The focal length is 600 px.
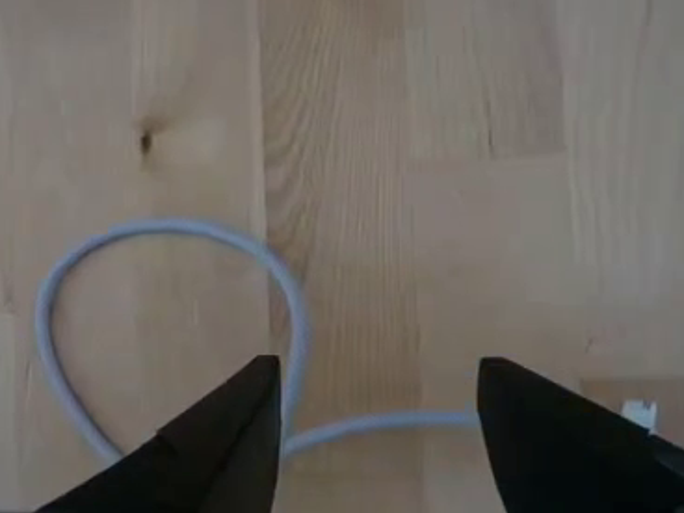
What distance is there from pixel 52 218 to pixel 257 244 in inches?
2.72

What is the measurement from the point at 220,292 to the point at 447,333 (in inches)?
2.68

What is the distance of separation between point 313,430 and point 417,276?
0.054 metres

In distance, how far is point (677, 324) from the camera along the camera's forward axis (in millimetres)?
164

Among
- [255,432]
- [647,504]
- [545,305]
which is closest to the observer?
[647,504]

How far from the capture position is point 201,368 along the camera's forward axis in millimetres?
179

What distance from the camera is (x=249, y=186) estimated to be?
0.598ft

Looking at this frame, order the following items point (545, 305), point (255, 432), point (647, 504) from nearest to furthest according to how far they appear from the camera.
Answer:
point (647, 504), point (255, 432), point (545, 305)

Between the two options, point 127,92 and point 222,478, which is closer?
point 222,478

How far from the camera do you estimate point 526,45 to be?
17.6cm

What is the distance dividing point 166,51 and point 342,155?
6.6cm

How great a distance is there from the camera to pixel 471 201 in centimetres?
17.4

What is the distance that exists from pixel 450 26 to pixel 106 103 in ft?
0.357

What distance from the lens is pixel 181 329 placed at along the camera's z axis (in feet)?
0.595

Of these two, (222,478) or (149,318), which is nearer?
(222,478)

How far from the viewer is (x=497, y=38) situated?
0.581 ft

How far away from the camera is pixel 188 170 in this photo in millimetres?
185

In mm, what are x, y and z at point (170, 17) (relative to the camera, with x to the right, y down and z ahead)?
(-55, -75, 190)

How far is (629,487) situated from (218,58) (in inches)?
6.53

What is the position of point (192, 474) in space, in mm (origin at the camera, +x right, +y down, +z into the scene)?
(-16, 23, 63)

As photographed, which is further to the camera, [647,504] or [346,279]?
[346,279]

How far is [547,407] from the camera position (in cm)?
8.2

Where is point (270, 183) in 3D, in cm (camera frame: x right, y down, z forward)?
(-2.2, -2.2, 18.1)
